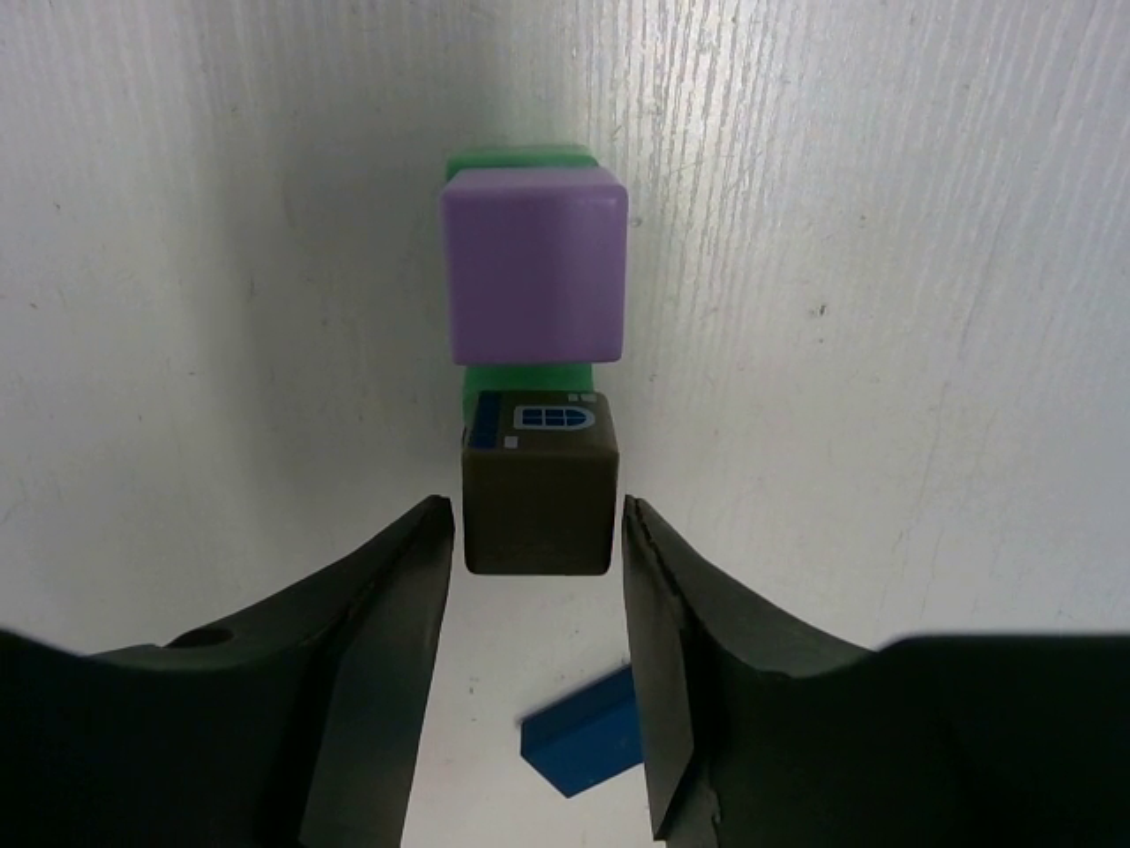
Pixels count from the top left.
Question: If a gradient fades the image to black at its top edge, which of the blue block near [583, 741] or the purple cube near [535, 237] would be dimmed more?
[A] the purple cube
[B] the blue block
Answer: A

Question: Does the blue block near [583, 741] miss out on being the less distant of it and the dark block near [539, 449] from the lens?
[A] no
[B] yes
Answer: B

